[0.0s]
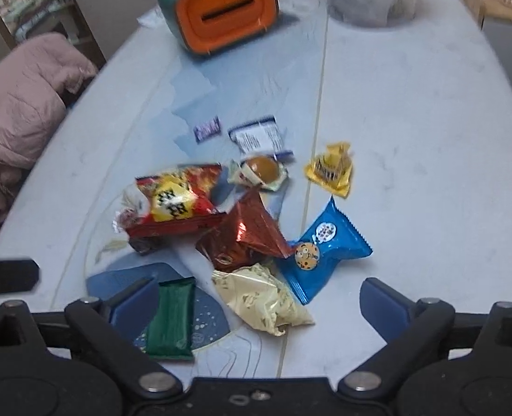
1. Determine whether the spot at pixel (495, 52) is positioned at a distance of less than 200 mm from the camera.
no
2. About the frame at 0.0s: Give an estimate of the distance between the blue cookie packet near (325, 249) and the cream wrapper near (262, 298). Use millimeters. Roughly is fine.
The distance of the blue cookie packet near (325, 249) from the cream wrapper near (262, 298) is about 74 mm.
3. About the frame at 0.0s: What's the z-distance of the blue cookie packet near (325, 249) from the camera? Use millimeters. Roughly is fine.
The estimated depth of the blue cookie packet near (325, 249) from the camera is 314 mm.
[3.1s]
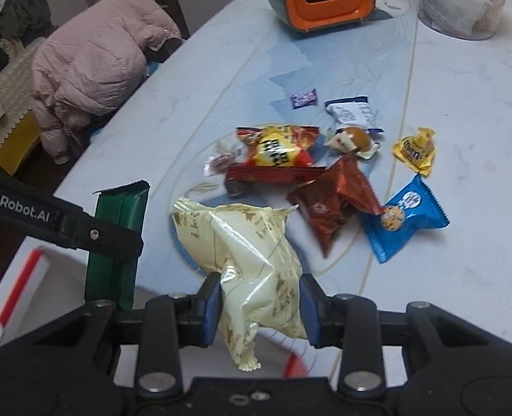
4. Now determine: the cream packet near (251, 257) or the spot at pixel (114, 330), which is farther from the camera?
In terms of distance to the camera, between the cream packet near (251, 257) and the spot at pixel (114, 330) the larger belongs to the cream packet near (251, 257).
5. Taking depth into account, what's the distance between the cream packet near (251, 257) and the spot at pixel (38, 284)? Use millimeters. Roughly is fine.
The distance separating the cream packet near (251, 257) and the spot at pixel (38, 284) is roughly 294 mm.
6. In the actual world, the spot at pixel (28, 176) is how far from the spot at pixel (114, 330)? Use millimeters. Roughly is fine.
distance from the spot at pixel (28, 176) to the spot at pixel (114, 330) is roughly 2014 mm
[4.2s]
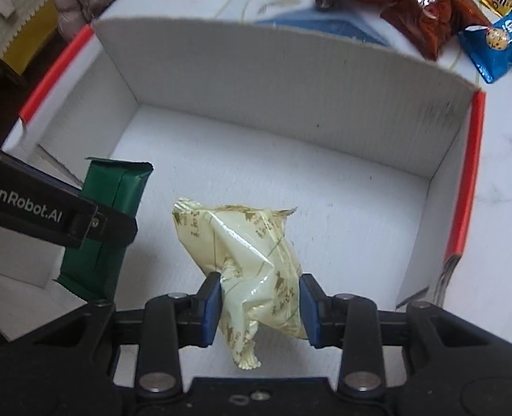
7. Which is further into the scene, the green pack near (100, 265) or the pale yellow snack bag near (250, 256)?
In terms of distance to the camera, between the green pack near (100, 265) and the pale yellow snack bag near (250, 256) the larger belongs to the green pack.
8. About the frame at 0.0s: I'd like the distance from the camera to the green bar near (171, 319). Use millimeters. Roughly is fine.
The estimated depth of the green bar near (171, 319) from the camera is 331 mm.
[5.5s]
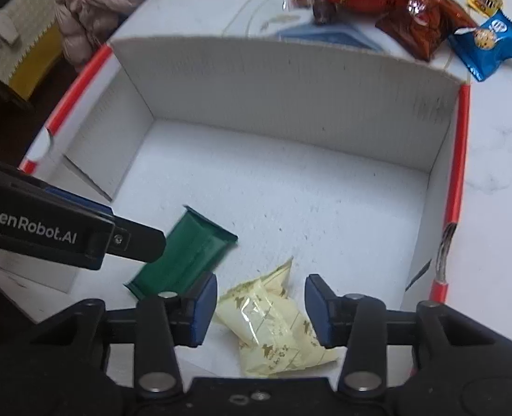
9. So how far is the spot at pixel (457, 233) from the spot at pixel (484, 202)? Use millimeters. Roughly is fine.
Measured point to point, the spot at pixel (457, 233) and the spot at pixel (484, 202) are 40 mm apart.
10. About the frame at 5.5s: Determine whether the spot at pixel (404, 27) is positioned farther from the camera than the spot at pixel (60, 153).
yes
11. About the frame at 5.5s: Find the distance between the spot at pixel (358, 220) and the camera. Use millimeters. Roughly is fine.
The spot at pixel (358, 220) sits 261 mm from the camera.
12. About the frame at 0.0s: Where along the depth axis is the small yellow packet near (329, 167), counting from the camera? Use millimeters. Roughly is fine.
From where the picture was taken, the small yellow packet near (329, 167) is about 374 mm away.
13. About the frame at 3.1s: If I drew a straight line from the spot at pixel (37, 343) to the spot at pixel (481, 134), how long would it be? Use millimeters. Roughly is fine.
The 3D distance between the spot at pixel (37, 343) and the spot at pixel (481, 134) comes to 524 mm.
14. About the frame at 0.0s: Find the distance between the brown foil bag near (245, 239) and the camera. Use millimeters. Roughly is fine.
The estimated depth of the brown foil bag near (245, 239) from the camera is 310 mm.
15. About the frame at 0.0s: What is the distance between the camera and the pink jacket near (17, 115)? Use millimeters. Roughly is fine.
The pink jacket near (17, 115) appears at a camera distance of 846 mm.
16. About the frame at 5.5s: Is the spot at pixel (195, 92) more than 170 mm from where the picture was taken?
yes
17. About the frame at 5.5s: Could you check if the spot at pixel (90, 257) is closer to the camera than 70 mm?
no
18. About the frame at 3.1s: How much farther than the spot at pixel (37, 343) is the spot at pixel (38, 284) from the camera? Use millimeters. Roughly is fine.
The camera's distance to the spot at pixel (38, 284) is greater than its distance to the spot at pixel (37, 343) by 246 mm.
